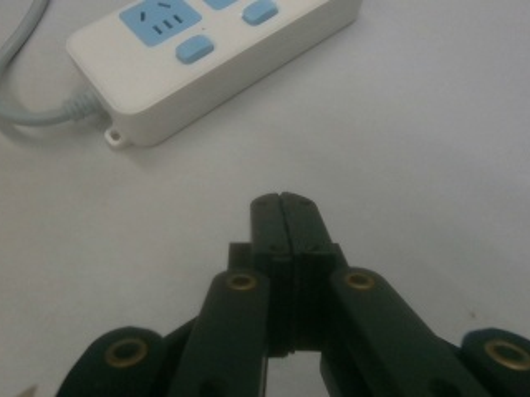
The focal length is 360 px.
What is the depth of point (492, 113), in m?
0.19
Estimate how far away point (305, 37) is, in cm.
20.3
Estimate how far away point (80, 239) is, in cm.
16.9
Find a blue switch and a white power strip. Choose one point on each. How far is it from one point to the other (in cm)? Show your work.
Blue switch: at (196, 47), depth ≈ 17.6 cm
White power strip: at (171, 53), depth ≈ 17.9 cm
Gap in the image plane ≈ 1.3 cm
Depth gap = 17.9 - 17.6 = 0.3 cm
Straight-line distance = √(gap in the image plane² + depth gap²) = √(1.3² + 0.3²) = 1.3 cm
